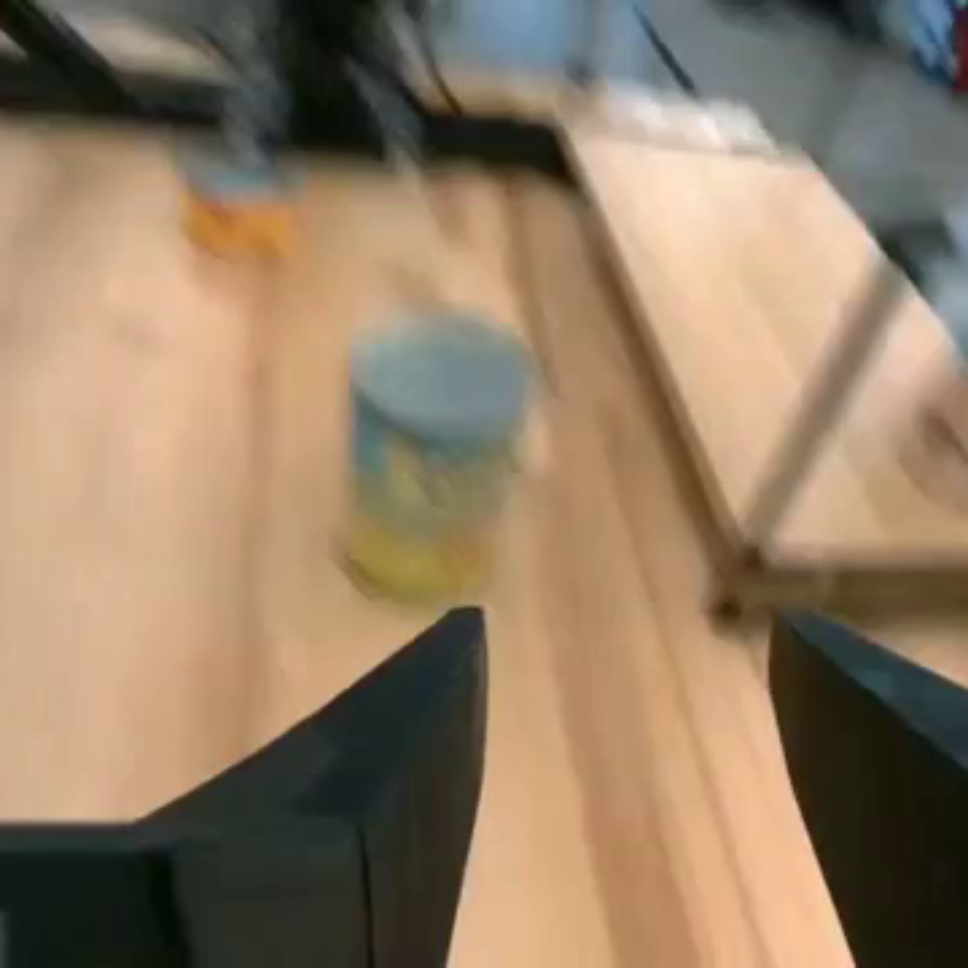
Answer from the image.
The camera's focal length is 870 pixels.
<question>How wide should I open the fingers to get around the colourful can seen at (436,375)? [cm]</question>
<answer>Just about 5.4 centimetres.</answer>
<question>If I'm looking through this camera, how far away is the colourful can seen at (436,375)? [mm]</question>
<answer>About 306 millimetres.</answer>
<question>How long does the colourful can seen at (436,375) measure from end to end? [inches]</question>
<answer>I'd put the colourful can seen at (436,375) at 4.4 inches.</answer>
